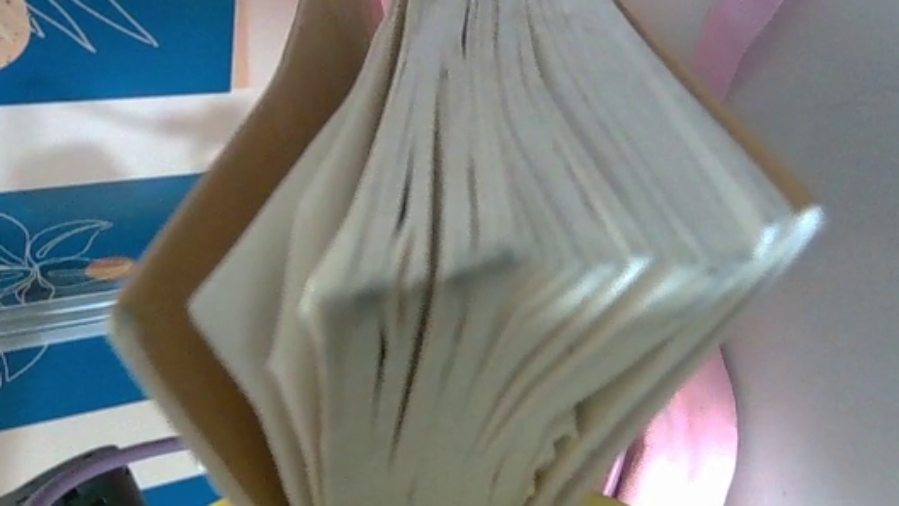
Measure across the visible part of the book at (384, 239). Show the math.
True size ≈ 4.8 cm
Opposite edges: (240, 130), (637, 430)
Size in pixels = √((637 − 240)² + (430 − 130)²) = 498 px
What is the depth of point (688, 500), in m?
0.272
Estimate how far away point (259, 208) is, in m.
0.065
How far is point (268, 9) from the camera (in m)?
0.530
